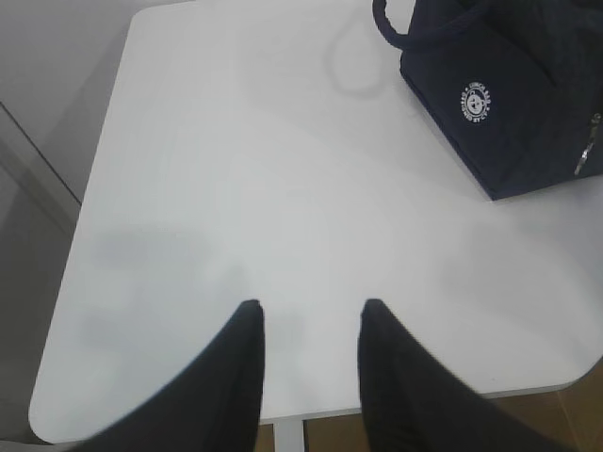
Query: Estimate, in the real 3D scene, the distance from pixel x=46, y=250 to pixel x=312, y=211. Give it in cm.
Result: 64.1 cm
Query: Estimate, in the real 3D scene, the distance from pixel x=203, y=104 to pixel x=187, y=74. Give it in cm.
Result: 7.0 cm
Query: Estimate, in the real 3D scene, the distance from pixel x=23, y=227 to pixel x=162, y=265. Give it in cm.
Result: 50.9 cm
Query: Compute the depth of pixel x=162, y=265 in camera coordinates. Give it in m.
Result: 0.434 m
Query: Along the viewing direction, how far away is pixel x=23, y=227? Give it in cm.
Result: 80.4 cm
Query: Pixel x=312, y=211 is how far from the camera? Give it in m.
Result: 0.449 m
